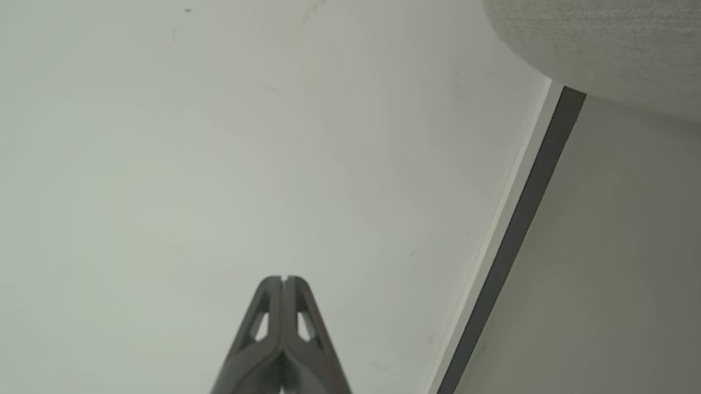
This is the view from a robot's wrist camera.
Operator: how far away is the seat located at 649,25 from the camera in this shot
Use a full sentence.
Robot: The distance from the camera to the seat located at 649,25 is 21.4 cm.
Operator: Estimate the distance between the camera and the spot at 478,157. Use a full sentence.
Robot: The spot at 478,157 is at a depth of 64.5 cm.
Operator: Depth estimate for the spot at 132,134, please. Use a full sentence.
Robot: The spot at 132,134 sits 52.3 cm from the camera.
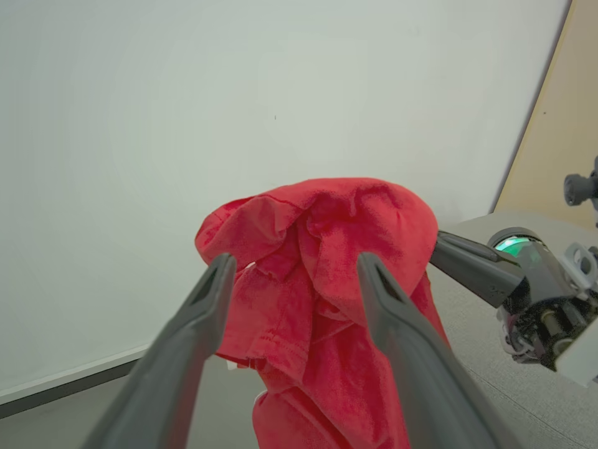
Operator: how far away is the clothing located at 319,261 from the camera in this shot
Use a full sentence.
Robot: The distance from the camera to the clothing located at 319,261 is 14.2 cm.
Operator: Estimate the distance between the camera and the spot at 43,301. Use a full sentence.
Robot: The spot at 43,301 is at a depth of 49.0 cm.
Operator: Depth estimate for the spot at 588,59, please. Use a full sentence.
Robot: The spot at 588,59 sits 97.3 cm from the camera.
